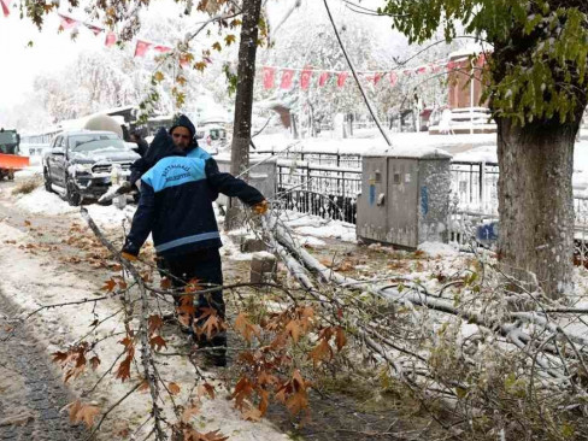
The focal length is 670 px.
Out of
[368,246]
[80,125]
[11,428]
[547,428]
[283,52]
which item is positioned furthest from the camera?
[283,52]

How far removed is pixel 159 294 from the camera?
416cm

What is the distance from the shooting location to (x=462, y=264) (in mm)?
8926

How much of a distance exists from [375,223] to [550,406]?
23.6 feet

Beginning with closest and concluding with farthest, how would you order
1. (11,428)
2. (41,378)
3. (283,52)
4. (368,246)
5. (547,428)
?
(547,428) < (11,428) < (41,378) < (368,246) < (283,52)

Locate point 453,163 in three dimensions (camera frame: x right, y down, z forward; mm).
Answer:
(2671, -959, 11482)

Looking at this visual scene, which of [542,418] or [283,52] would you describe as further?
[283,52]

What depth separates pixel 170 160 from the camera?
16.1 feet

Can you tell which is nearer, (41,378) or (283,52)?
(41,378)

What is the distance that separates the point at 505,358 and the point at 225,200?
37.1ft

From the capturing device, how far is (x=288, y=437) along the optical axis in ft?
12.9

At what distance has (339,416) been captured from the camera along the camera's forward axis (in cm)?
430

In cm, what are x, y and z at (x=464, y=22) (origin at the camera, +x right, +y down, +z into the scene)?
(126, -147, 511)

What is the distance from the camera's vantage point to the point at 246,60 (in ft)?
35.5

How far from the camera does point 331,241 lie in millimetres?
11543

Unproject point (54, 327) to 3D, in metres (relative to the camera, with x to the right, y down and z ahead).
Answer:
(-2.19, 0.97, 6.03)

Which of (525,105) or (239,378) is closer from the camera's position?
(239,378)

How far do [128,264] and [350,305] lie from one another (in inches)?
56.6

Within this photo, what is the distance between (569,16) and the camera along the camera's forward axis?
14.9ft

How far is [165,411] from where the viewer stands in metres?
4.21

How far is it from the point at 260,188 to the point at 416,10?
817 cm

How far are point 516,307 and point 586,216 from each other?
220 inches

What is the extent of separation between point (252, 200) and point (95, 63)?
63091mm
